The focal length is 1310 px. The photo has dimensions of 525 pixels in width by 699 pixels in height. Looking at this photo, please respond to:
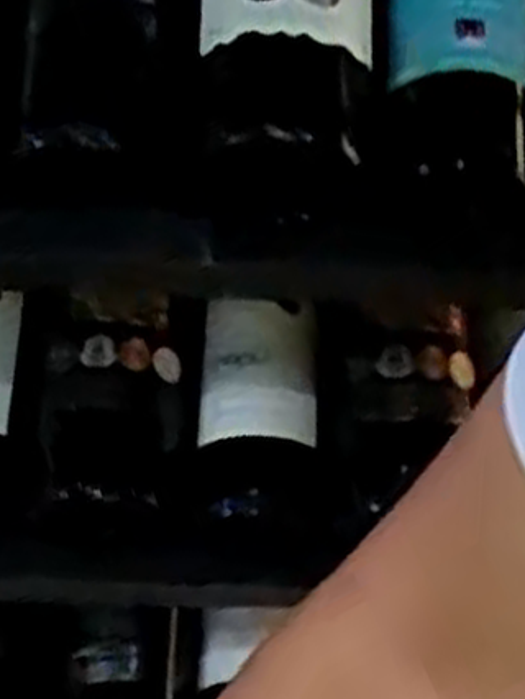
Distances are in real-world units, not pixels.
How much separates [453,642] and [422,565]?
2.6 cm

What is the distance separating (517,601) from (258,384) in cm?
30.6

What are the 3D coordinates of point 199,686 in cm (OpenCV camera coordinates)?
(-3.9, 21.0, 81.0)

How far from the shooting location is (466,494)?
39.9 centimetres

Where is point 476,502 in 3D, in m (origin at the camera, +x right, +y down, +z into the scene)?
(0.065, 0.047, 0.396)

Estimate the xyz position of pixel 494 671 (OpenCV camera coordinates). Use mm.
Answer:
(73, 101, 404)

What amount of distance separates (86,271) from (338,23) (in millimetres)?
147

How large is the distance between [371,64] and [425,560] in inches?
9.64

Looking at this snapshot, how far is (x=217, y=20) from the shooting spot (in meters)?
0.554

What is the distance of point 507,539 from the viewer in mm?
394

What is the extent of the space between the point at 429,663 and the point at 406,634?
0.012m

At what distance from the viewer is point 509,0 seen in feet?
1.865

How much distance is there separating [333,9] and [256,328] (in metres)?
0.198

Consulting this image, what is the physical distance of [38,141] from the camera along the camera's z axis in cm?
53.4

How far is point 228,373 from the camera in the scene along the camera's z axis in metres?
0.688

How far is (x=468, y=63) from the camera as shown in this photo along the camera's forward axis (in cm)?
55.6

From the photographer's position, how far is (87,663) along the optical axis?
79.7cm

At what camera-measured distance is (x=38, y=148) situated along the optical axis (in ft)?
1.756
